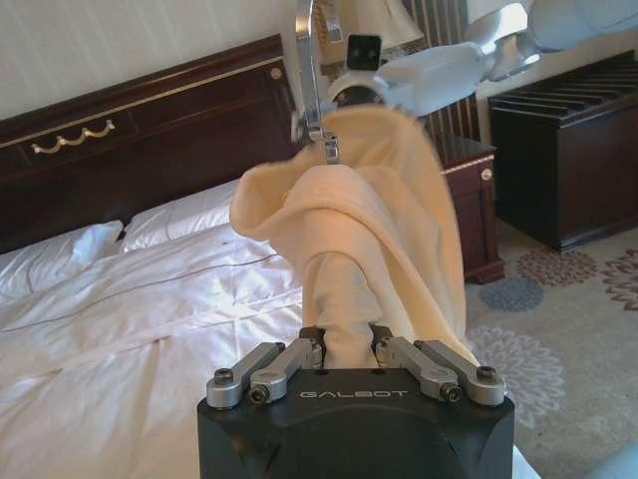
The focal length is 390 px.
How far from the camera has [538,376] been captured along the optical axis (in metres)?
1.302

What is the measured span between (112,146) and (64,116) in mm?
210

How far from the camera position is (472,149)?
5.197 feet

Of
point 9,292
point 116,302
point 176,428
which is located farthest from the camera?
point 9,292

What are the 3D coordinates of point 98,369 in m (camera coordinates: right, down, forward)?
(-0.497, 0.278, 0.871)

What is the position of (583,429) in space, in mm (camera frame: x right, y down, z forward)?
(757, 530, 1118)

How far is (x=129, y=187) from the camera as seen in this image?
179.0 centimetres

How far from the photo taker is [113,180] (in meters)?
1.766

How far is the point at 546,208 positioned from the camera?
1.810 metres

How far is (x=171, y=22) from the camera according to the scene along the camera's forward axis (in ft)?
5.313

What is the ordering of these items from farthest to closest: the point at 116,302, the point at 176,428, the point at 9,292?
the point at 9,292, the point at 116,302, the point at 176,428

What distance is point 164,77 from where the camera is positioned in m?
1.648

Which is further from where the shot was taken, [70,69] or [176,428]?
[70,69]

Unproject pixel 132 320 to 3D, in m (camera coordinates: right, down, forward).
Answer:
(-0.460, 0.185, 0.955)

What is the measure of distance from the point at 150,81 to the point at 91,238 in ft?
2.333

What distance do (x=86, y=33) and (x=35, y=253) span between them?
936 millimetres

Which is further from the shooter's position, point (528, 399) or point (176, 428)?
point (528, 399)

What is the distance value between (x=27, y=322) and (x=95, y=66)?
112.1 centimetres

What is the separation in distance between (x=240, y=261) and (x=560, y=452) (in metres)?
1.034

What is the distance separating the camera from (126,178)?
177.2 cm

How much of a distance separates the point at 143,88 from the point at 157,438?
1.473 metres

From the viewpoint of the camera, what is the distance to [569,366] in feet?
4.265

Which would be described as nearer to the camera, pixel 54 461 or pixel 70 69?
pixel 54 461
